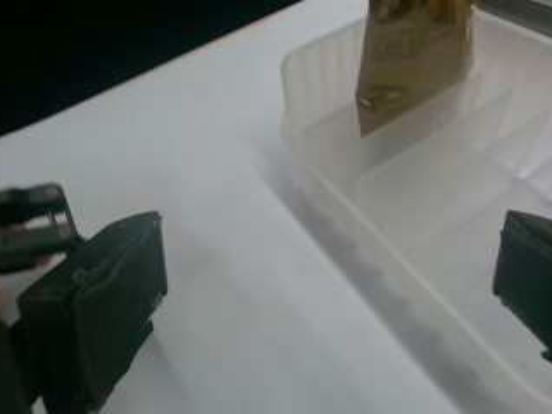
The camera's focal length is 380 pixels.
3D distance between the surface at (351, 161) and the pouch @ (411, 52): 7.2 cm
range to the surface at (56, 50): 41.8 cm
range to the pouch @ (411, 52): 18.0 cm
